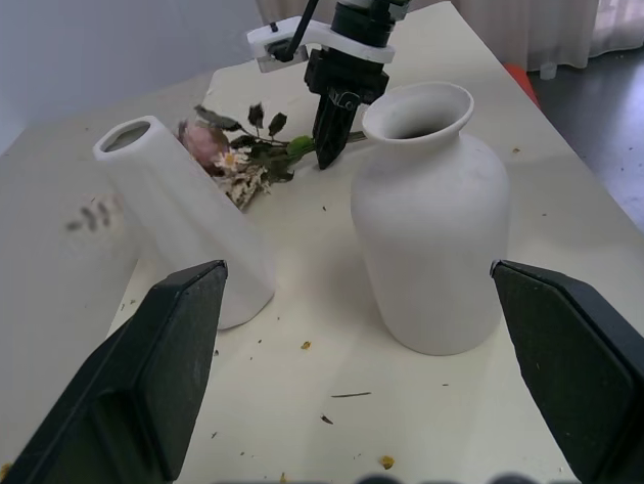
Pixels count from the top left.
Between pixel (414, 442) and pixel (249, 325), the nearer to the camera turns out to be pixel (414, 442).
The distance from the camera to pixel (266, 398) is 24.4 cm.
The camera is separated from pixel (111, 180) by 21.8 cm.
